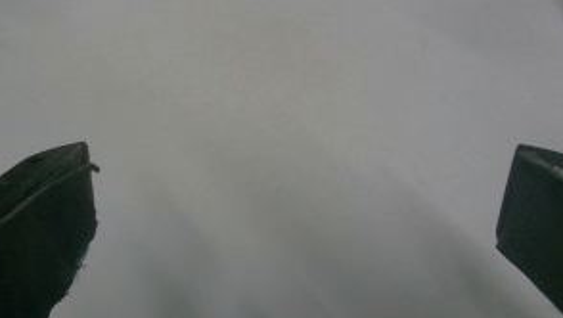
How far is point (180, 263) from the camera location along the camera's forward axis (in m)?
0.149

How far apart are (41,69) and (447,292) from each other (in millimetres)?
210

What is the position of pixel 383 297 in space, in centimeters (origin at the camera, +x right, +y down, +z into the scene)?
(3.4, 4.7, 14.6)

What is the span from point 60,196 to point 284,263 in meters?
0.094

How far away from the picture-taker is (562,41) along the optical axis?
0.769 feet

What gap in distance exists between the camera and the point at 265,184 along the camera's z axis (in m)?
0.170

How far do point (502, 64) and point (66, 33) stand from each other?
9.34 inches

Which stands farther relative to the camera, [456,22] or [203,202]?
[456,22]

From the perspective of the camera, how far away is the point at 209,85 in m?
0.203

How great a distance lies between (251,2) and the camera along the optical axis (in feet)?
0.811

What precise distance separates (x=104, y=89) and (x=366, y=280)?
148 mm

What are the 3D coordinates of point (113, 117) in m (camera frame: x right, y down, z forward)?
(-0.078, -0.019, 0.188)

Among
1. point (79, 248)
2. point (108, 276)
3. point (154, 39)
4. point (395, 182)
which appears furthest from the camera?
point (154, 39)

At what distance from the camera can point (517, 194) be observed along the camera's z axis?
84mm

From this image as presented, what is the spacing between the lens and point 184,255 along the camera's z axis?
15.1 centimetres

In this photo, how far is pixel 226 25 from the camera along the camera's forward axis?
0.232m

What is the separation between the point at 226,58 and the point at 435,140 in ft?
0.360

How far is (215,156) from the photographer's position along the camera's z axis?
178mm

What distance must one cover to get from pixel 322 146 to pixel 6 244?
138 mm

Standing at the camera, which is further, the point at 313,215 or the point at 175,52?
the point at 175,52

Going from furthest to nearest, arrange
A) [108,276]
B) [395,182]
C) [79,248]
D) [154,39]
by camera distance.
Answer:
[154,39]
[395,182]
[108,276]
[79,248]

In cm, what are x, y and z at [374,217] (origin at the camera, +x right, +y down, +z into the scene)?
(3.5, 2.2, 16.4)

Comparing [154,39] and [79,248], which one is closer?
[79,248]
